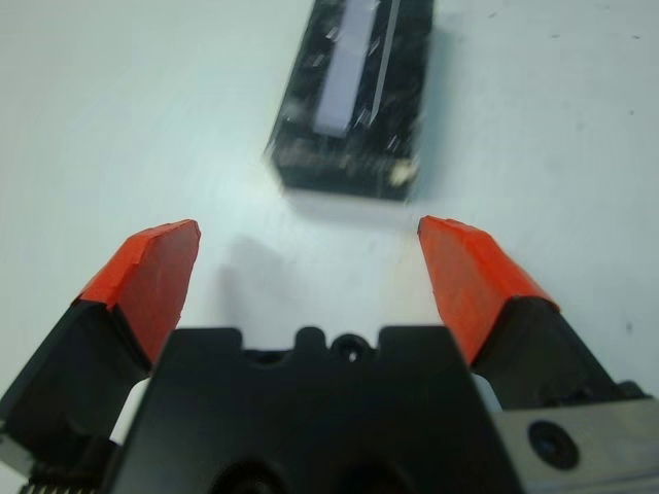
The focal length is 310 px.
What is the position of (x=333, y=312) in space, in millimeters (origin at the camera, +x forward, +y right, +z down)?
(122, 9, 21)

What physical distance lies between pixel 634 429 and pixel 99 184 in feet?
0.693

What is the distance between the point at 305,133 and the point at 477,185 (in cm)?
7.5

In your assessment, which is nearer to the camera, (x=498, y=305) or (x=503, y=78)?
(x=498, y=305)

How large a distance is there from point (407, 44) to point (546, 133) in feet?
0.231

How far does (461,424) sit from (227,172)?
0.142m

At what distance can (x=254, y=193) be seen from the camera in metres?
0.147

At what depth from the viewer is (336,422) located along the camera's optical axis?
4.6 centimetres

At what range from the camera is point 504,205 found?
125 mm

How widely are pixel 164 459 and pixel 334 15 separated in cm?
16.9

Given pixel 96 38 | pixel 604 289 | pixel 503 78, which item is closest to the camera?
pixel 604 289

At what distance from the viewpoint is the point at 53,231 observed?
0.159 meters

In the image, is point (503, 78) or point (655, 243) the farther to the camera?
point (503, 78)

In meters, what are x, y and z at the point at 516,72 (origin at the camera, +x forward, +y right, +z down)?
(0.144, 0.097, -0.088)

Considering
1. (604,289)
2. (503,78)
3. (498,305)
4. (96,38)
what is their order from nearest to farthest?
1. (498,305)
2. (604,289)
3. (503,78)
4. (96,38)

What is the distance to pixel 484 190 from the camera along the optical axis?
0.421 feet

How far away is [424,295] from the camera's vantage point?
0.119 meters

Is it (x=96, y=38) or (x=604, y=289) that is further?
(x=96, y=38)

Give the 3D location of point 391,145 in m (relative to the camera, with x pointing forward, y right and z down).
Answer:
(0.113, 0.030, -0.041)

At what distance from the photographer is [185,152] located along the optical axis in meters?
0.161

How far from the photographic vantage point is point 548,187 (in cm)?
12.4

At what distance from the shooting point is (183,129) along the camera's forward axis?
167 mm

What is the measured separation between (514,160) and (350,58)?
0.081 m
